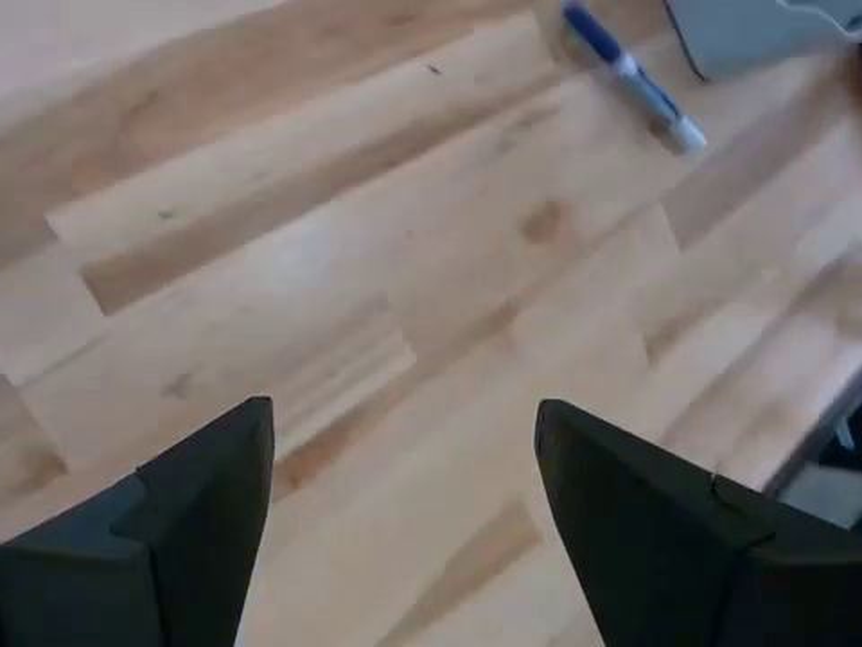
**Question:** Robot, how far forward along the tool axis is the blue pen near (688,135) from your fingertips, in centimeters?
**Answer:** 30.5 centimeters

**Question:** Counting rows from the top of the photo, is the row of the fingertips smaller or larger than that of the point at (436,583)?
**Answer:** smaller

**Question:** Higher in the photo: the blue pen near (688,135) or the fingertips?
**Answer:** the blue pen near (688,135)

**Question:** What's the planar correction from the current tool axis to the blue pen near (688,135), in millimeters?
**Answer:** right: 203 millimeters / up: 46 millimeters

